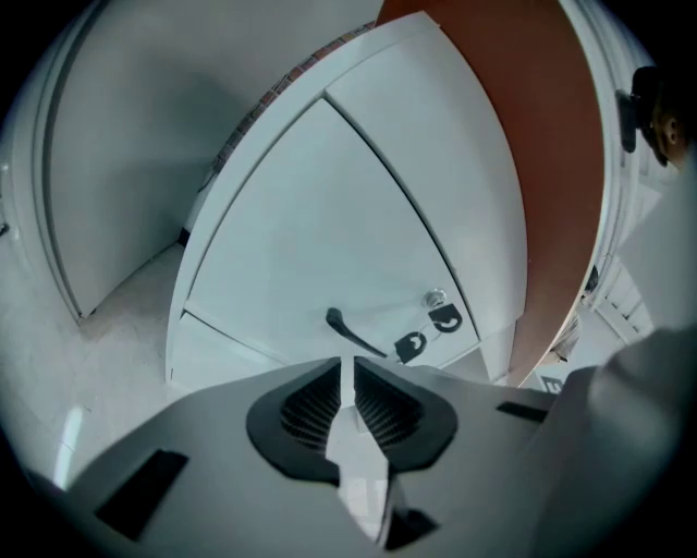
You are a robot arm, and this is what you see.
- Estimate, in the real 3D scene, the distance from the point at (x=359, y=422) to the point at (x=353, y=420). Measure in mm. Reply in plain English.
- The distance from the point at (x=359, y=422) to the point at (x=353, y=420) is 39 mm.
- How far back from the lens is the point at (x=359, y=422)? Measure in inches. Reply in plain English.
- Along the camera's viewing axis, the point at (x=359, y=422) is 25.7 in out.
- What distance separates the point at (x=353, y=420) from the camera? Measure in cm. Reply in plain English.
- Looking through the camera, the point at (x=353, y=420) is about 67.5 cm away.
